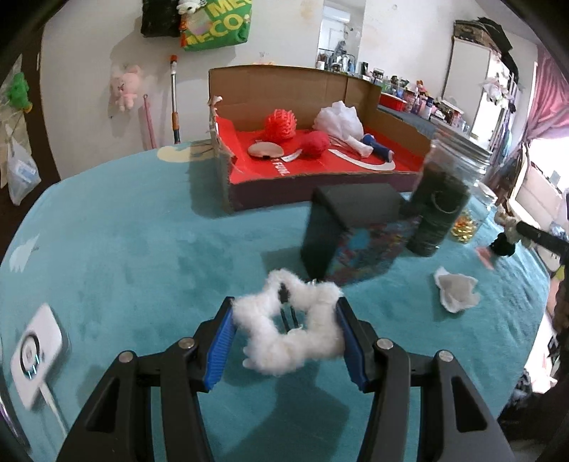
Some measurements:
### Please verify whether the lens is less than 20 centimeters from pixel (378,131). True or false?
false

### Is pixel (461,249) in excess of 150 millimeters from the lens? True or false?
true

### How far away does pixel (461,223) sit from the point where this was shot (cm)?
It's roughly 21.2 centimeters from the lens.

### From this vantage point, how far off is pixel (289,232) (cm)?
Pixel (289,232) sits about 19.6 centimeters away.

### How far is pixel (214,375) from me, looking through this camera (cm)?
Roughly 6.9 centimeters.

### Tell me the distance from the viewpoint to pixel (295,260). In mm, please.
I'd say 175 millimeters.

